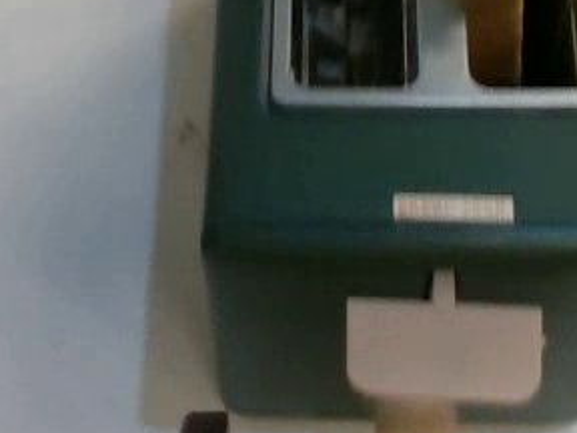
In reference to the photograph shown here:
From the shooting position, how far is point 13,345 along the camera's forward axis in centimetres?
46.4

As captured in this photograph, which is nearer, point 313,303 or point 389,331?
point 389,331

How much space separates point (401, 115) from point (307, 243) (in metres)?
0.044

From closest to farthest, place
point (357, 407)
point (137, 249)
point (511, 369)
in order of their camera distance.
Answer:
point (511, 369)
point (357, 407)
point (137, 249)

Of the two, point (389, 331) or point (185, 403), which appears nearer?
point (389, 331)

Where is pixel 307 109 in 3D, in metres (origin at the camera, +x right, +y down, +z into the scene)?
(0.005, -0.029, 0.324)

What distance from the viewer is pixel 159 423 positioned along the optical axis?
449mm

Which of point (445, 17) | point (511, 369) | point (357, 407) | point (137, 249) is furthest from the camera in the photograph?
point (137, 249)

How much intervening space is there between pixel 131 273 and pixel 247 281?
0.163m

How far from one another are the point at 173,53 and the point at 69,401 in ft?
0.525

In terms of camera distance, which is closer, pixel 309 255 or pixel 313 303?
pixel 309 255

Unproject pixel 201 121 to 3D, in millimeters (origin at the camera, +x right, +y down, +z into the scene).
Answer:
(-37, -40, 507)

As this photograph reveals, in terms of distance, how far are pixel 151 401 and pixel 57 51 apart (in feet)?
0.545

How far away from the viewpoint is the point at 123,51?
524 mm

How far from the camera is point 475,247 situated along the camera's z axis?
0.305 metres

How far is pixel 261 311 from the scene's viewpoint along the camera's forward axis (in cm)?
34.1

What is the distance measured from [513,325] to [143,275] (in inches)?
8.01

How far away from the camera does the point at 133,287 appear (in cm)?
47.4

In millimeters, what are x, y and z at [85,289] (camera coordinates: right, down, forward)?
(-80, 29, 474)

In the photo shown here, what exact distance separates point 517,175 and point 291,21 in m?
0.076

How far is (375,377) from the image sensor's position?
30.5 centimetres

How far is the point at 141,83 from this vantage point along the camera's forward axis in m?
0.517

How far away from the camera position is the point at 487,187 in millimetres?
311
